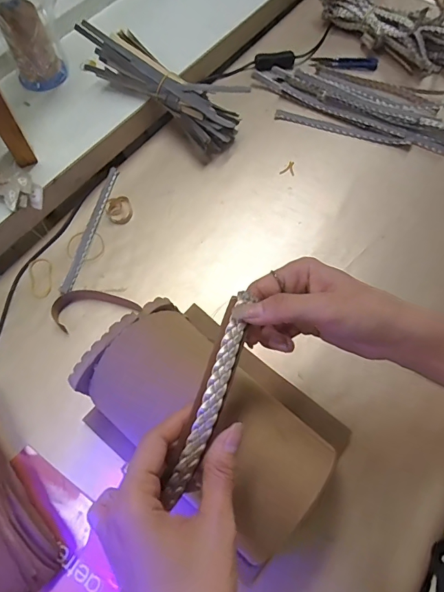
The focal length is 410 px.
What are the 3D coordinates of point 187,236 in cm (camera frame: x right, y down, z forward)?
(-4.3, -7.5, 51.3)

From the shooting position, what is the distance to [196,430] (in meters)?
0.25

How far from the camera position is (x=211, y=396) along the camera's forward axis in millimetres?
260

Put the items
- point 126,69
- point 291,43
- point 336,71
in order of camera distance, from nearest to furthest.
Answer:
point 126,69
point 336,71
point 291,43

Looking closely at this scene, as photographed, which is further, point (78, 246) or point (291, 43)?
point (291, 43)

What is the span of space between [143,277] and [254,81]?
0.35 metres

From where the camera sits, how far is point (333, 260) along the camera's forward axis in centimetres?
49.0

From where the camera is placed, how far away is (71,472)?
40.1 centimetres

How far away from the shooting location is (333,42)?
67.4 cm

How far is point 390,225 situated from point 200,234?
23.4 cm

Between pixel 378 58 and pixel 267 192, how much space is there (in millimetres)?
305

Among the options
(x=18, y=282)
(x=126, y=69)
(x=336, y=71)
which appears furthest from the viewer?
(x=336, y=71)

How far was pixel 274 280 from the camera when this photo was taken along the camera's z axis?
30.0 cm

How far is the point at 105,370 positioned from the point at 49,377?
138 mm

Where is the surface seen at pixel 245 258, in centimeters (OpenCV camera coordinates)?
(2.8, -4.6, 49.1)

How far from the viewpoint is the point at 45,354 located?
450 mm

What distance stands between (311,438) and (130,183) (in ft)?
1.27

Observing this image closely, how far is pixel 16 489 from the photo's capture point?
37.0 centimetres

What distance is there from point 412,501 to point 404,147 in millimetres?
429

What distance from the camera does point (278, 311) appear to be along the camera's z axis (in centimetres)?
27.0

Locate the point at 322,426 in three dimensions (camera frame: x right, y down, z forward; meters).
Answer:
(0.096, 0.124, 0.395)

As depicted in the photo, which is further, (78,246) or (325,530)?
(78,246)
